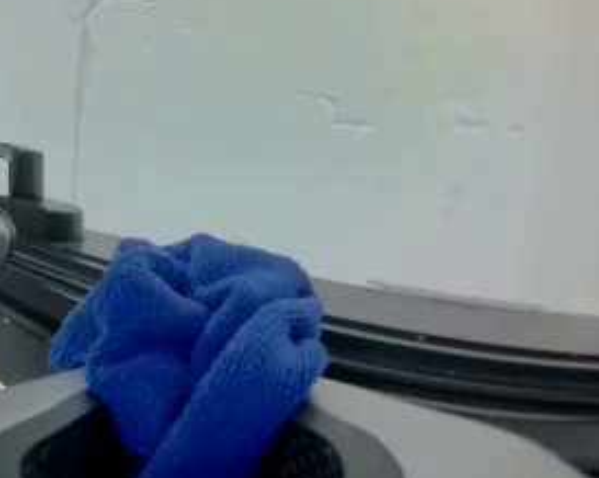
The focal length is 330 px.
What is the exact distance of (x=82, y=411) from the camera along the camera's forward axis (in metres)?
0.061

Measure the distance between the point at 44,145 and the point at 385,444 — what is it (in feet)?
1.002

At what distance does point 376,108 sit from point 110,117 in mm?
182

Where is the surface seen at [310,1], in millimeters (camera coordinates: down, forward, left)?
(-137, 171, -14)

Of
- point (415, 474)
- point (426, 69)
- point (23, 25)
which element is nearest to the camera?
point (415, 474)

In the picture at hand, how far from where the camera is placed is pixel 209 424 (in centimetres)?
6.9

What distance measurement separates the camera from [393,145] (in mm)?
176

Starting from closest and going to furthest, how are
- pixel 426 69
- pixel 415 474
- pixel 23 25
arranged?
pixel 415 474 → pixel 426 69 → pixel 23 25

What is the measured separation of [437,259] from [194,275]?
13.7cm

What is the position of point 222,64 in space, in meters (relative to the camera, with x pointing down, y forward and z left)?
(-0.108, 0.185, 0.043)

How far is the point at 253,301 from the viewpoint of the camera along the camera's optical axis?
84 millimetres

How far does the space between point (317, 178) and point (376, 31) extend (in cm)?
8.8

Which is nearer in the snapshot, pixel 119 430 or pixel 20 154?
pixel 119 430

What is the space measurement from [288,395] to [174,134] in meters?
0.179

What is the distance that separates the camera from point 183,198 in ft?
0.663

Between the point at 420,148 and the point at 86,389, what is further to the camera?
the point at 420,148

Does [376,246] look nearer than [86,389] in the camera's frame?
No

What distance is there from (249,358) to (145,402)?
2.8 cm

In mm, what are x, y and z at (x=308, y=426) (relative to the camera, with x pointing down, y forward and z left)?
(42, 72, -4)

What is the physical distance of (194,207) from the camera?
20.2 centimetres

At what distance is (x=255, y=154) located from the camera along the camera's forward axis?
0.190 m

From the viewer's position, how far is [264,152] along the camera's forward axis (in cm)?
18.9

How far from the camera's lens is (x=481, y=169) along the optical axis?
0.170 metres
